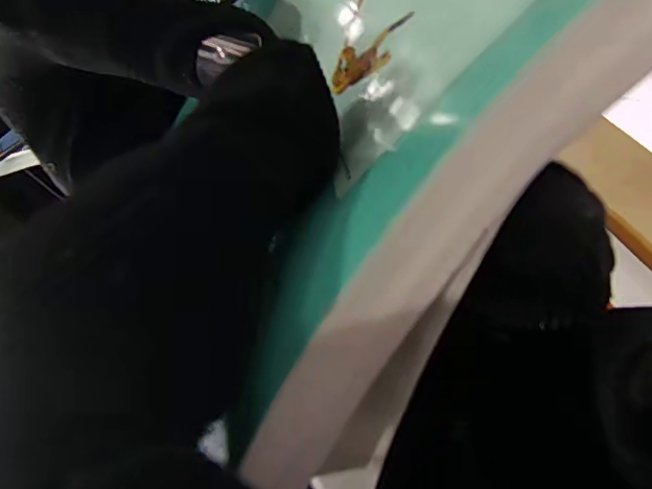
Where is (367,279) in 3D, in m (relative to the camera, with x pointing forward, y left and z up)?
(0.068, -0.005, -0.004)

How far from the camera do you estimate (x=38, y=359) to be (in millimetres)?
59

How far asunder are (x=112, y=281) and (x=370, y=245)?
2.8 centimetres

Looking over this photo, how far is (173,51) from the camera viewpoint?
11.5 cm

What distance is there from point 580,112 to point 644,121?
1.562ft

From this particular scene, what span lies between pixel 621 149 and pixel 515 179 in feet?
2.532

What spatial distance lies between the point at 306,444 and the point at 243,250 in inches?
1.01

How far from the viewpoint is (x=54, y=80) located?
150 millimetres

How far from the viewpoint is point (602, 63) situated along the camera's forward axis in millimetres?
60

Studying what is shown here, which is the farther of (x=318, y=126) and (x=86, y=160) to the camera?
(x=86, y=160)

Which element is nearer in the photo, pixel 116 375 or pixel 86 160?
pixel 116 375

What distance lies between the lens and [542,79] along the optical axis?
6.1cm

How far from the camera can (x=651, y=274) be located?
59.4cm

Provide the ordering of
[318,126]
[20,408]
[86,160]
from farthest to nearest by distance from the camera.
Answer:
[86,160]
[318,126]
[20,408]

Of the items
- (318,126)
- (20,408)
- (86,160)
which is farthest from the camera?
(86,160)

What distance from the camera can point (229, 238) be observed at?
7.6 centimetres

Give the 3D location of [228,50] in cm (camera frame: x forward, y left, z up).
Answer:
(11.2, 1.8, 3.7)

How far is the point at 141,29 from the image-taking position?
0.386ft

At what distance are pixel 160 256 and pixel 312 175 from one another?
29 mm

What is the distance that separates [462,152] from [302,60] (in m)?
0.044

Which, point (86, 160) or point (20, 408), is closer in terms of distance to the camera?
point (20, 408)

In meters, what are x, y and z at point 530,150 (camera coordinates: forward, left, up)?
(0.063, -0.024, 0.011)

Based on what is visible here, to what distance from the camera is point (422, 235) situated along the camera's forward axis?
0.218 feet
